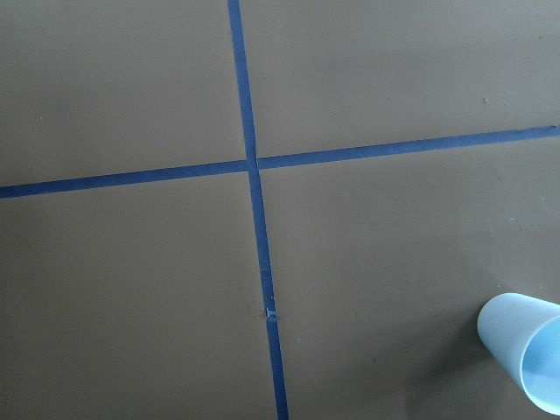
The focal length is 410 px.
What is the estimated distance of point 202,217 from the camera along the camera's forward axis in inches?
13.98

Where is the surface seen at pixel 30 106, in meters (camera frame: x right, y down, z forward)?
(-0.211, -0.090, 0.343)

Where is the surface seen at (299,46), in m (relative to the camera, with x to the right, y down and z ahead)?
(0.016, -0.141, 0.347)

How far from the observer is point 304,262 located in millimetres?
361

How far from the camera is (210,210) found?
355 mm

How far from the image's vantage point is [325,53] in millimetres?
348

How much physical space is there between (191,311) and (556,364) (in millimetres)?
313

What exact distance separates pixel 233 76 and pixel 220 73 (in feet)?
0.035

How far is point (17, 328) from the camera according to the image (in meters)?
0.357

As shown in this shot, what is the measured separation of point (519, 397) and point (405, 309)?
14.0 cm

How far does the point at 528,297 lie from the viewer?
347 mm

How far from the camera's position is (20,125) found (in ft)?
1.127

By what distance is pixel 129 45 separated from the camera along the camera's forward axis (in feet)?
1.121

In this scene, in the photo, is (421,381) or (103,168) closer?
(103,168)

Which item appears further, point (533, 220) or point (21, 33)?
point (533, 220)

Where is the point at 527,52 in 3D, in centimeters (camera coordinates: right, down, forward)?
(21.5, -13.9, 35.4)

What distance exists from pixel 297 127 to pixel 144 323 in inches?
8.62

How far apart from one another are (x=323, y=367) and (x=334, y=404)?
0.037 meters

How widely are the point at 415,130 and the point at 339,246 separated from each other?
0.395ft

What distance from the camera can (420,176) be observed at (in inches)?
14.13
